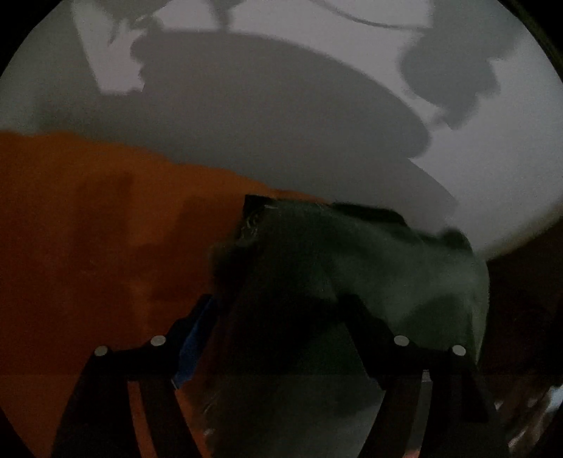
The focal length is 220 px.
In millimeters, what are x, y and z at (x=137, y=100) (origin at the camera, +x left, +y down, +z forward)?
(344, -332, 348)

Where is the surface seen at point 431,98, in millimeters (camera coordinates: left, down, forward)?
(-286, -269, 270)

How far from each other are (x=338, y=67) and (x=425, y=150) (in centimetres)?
26.9

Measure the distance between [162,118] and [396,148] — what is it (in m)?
0.55

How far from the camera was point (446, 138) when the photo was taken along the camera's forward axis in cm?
33.2

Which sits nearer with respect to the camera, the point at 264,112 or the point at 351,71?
the point at 351,71

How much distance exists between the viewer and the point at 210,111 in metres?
0.39

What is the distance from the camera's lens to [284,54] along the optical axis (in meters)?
0.27

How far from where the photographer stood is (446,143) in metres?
0.34

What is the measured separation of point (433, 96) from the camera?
264 mm

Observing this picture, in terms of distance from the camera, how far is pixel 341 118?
373mm

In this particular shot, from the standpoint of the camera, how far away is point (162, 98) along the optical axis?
1.157 feet

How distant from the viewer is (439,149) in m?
0.36

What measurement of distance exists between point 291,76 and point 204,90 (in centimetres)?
18.0

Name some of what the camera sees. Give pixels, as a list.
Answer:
- folded dark green fleece garment (369, 254)
- flat orange cloth (88, 229)

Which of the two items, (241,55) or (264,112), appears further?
(264,112)

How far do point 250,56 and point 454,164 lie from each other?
511 mm
